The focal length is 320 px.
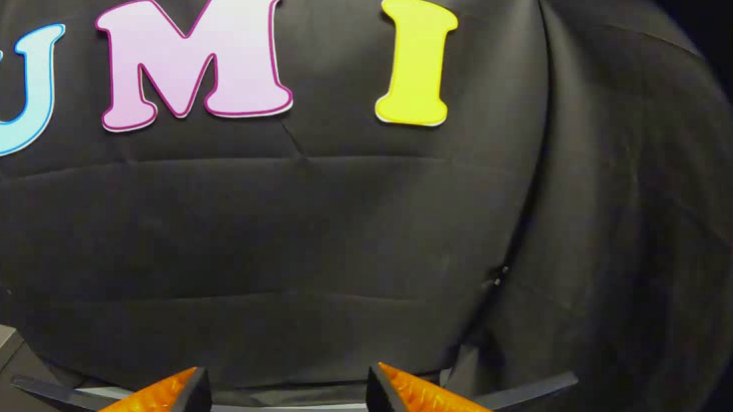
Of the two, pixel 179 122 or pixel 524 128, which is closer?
pixel 179 122

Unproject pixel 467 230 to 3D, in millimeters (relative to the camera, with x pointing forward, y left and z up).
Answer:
(777, -257, -65)

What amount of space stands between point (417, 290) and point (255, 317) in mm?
421

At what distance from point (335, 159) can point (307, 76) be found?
19.3 centimetres

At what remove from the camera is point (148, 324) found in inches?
24.87

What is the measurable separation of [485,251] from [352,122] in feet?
1.702

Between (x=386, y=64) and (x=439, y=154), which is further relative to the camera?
(x=439, y=154)

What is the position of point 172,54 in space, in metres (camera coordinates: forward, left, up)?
(0.446, 0.326, 0.335)

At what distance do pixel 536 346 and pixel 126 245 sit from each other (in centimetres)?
105.5

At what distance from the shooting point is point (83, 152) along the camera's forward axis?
44.7 cm

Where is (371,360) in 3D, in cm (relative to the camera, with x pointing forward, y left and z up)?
(87.5, -4.0, -53.2)

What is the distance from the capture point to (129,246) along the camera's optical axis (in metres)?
0.554

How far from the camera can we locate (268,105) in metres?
0.544

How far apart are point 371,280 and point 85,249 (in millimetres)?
692

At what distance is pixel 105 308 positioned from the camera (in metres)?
0.576

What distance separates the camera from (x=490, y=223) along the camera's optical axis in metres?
0.794

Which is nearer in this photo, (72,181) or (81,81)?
(81,81)

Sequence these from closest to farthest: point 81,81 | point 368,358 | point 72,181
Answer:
1. point 81,81
2. point 72,181
3. point 368,358

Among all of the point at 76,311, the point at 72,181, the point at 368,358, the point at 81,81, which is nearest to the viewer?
the point at 81,81

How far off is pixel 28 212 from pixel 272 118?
63.1cm

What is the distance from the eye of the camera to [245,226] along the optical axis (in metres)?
0.620

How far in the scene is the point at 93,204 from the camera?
49.2 cm

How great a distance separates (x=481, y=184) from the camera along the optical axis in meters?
0.745
